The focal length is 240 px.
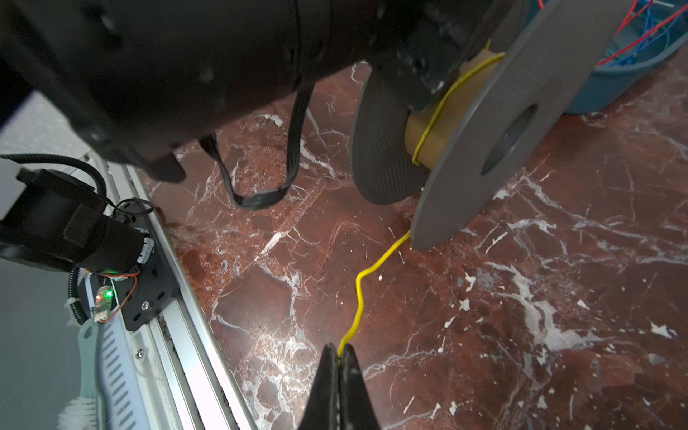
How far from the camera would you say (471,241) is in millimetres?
257

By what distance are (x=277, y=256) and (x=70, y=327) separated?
0.984ft

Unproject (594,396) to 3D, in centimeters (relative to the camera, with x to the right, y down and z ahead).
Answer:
(20.2, 13.1, 18.8)

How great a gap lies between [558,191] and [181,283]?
456mm

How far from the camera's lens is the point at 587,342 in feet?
0.664

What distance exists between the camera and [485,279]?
9.41 inches

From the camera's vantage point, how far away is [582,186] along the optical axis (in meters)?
0.255

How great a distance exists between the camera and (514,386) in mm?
201

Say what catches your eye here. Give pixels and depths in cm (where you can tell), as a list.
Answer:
- thin yellow cable [360, 298]
- glossy red-brown marble table [558, 297]: 22.0 cm
- spool [521, 111]: 15.1 cm

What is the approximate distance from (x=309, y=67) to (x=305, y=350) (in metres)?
0.246

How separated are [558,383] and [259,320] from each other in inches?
10.94

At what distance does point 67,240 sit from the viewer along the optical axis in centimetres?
23.6

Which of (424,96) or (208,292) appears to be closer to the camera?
(424,96)

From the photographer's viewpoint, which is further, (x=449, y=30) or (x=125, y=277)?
(x=125, y=277)

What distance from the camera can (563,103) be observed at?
176 millimetres

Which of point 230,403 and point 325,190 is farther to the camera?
point 325,190

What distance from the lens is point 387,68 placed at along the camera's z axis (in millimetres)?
115

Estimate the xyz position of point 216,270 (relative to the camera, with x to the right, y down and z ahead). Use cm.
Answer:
(-15.4, 6.5, 31.4)
